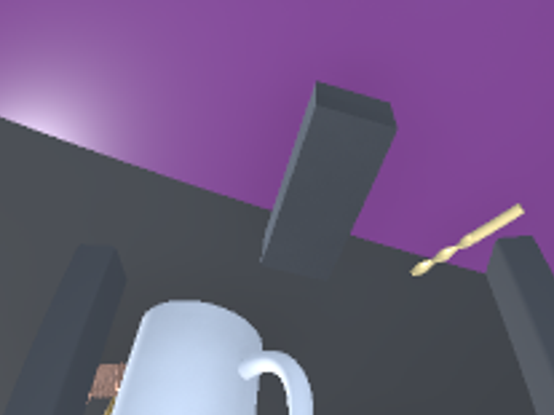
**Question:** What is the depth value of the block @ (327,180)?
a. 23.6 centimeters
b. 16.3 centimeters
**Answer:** b

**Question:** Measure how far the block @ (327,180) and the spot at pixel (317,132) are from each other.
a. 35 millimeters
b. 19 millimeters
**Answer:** b

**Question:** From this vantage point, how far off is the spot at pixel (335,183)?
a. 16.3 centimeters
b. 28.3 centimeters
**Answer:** a

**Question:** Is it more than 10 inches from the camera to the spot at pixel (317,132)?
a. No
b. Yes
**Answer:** a

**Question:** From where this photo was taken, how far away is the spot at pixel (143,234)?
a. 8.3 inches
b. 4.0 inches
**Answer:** a

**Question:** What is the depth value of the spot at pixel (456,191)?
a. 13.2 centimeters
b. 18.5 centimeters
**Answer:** b

